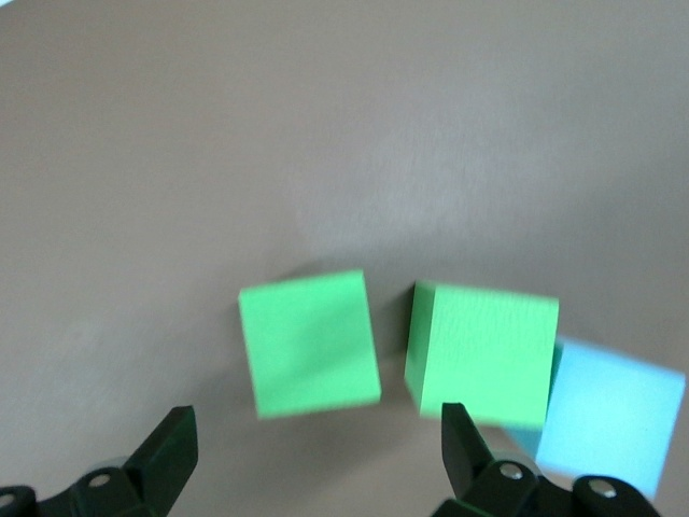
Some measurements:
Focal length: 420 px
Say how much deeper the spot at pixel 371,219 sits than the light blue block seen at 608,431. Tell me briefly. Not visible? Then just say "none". About 5.6cm.
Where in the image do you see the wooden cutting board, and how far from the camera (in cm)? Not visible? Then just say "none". none
